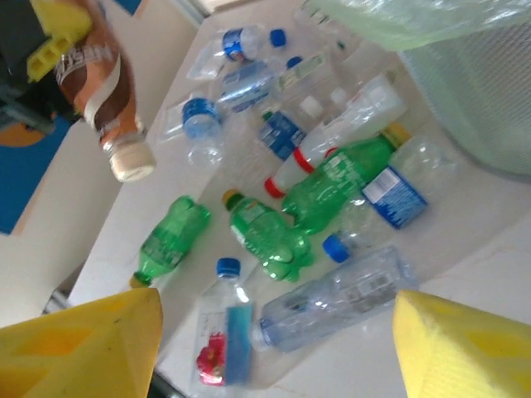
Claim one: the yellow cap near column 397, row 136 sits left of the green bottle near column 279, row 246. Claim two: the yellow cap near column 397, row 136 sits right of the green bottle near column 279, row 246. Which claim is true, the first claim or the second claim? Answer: the second claim
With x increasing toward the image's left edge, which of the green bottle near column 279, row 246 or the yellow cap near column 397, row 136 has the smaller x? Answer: the yellow cap
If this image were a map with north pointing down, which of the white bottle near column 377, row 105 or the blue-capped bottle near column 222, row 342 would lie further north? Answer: the blue-capped bottle
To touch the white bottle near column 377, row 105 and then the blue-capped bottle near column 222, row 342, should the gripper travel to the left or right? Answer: left
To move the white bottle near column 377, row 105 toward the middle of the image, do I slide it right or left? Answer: left
